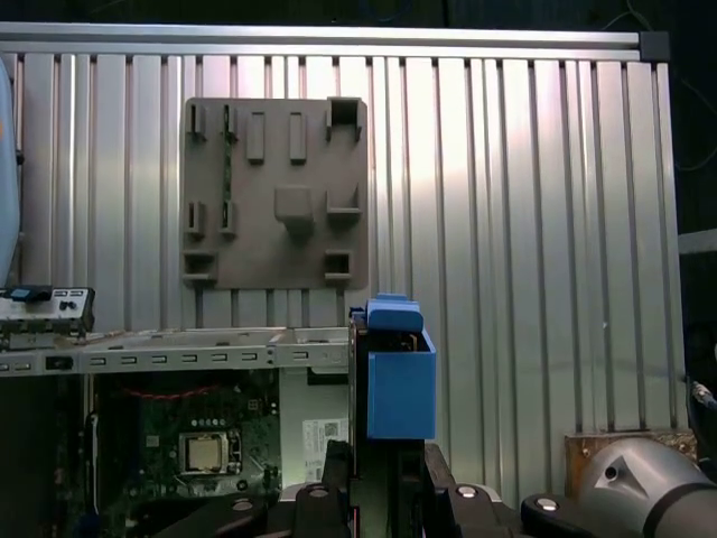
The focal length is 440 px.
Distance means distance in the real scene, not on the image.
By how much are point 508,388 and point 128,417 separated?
0.416m

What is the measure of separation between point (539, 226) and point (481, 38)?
23.9cm

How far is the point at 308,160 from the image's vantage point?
502mm

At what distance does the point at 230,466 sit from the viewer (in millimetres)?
471

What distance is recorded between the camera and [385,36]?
0.525 meters

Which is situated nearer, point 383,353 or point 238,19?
point 383,353

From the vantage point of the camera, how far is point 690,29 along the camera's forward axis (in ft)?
4.686

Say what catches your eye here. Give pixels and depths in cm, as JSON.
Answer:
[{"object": "blue carrier", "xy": [400, 382], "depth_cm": 12.5}]

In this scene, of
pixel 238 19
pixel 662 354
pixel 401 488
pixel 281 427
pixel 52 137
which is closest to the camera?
pixel 401 488

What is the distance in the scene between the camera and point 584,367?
52.3 cm

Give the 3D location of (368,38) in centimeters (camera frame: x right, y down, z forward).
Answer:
(1.1, -28.0, 52.4)

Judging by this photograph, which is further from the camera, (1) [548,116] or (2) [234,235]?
(1) [548,116]

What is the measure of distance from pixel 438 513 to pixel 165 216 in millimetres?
470

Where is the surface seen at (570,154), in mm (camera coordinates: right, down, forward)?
(257, -146, 534)

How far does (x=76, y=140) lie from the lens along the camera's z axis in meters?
0.495

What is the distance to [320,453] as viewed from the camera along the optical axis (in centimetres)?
34.3

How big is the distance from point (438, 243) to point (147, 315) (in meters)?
0.340

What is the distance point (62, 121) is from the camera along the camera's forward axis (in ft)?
1.624
